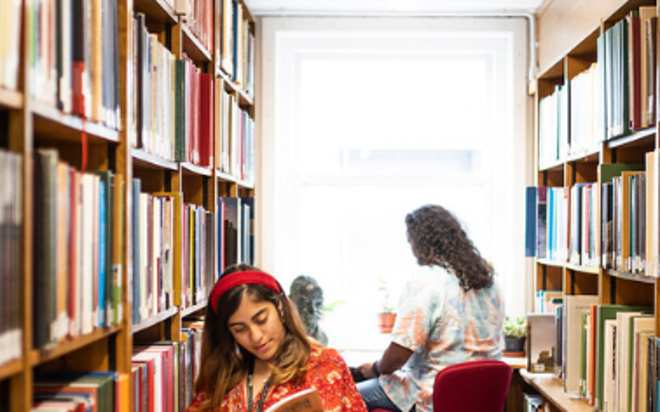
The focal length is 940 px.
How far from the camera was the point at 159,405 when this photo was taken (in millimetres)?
2407

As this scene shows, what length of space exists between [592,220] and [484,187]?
183 centimetres

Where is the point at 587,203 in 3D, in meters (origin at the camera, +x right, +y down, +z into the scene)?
(1.01, -0.01, 3.65)

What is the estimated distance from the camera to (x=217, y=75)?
12.0 ft

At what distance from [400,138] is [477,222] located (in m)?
0.67

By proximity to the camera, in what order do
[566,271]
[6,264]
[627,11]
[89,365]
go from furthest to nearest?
[566,271], [627,11], [89,365], [6,264]

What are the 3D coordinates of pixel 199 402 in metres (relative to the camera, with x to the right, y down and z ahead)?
(-0.34, 0.51, 2.39)

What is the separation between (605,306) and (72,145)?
2.00m

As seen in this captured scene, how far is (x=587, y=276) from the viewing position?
4352mm

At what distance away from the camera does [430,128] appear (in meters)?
5.47

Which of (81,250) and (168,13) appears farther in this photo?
(168,13)

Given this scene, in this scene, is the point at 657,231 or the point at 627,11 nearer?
the point at 657,231

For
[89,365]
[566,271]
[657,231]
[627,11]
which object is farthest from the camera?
[566,271]

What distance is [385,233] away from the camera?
544 centimetres

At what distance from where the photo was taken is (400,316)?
3.86 meters

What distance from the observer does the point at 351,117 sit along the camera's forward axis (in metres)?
5.49

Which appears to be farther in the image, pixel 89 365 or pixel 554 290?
pixel 554 290

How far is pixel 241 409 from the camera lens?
7.64 feet

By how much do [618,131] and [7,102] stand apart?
90.5 inches

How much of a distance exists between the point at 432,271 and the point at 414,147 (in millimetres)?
1659

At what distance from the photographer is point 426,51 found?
5433 mm

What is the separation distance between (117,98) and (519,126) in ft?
11.4

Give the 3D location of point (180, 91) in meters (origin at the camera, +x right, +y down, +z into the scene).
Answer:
(-0.44, -0.33, 2.83)
